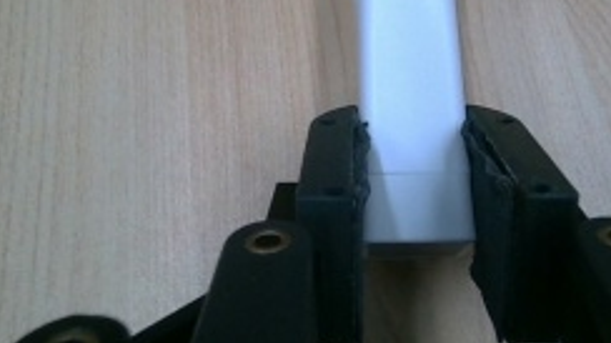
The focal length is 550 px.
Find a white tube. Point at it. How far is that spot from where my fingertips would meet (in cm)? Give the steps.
Where the fingertips would meet: pixel (407, 154), depth ~ 11.2 cm
White tube: pixel (406, 51), depth ~ 9.2 cm
Forward = object depth - fingertip depth = 9.2 - 11.2 = -2.0 cm
Right of the fingertips ~ -0.2 cm
Down from the fingertips ~ -1.9 cm
Straight-line distance = sqrt(forward**2 + right**2 + down**2) = sqrt((-2.0)**2 + (-0.2)**2 + (-1.9)**2) = 2.8 cm
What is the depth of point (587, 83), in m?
0.124
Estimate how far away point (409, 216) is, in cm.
8.3
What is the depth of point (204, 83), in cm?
12.1
